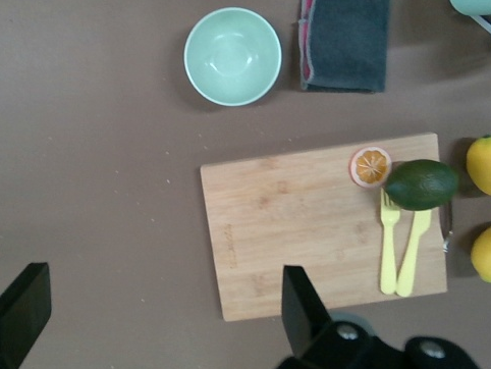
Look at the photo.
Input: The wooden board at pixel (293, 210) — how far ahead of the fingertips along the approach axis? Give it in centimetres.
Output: 38.1 cm
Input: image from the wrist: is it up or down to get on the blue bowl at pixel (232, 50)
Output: Up
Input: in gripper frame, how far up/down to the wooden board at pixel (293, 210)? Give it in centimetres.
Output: Down: 9.7 cm
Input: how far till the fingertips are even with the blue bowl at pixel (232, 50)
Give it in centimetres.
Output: 37.7 cm
